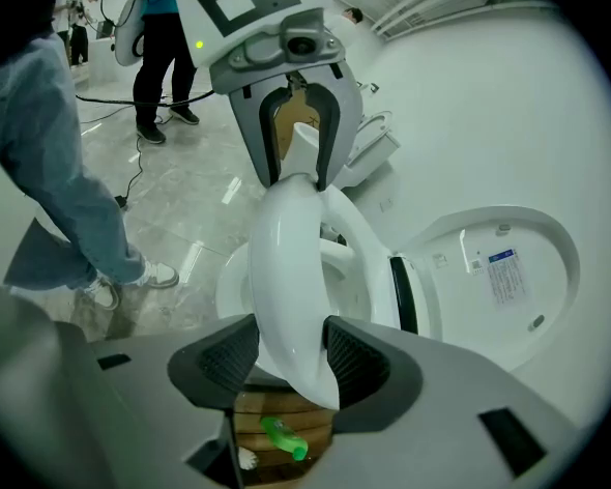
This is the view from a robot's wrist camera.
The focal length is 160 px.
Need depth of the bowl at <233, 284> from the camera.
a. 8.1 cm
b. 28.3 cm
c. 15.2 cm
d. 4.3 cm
b
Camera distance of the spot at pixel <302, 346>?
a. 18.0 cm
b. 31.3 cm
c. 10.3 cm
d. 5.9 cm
c
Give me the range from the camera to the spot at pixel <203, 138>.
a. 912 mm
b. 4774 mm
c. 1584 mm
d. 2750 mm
a
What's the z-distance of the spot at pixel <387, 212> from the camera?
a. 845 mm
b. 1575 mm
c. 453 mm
a
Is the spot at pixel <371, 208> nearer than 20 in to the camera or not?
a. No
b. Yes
a
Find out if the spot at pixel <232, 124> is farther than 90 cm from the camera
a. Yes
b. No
a
